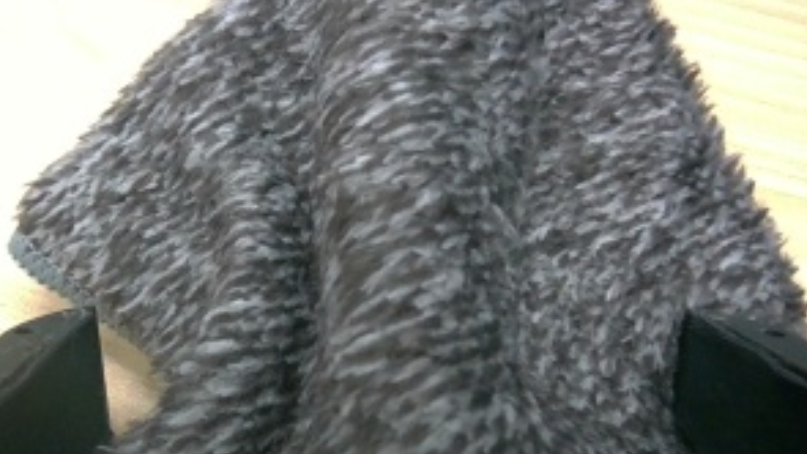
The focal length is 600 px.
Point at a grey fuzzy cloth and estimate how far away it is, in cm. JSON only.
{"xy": [408, 236], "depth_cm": 5.9}
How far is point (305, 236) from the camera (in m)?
0.076
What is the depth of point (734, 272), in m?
0.084
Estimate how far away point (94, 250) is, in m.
0.085
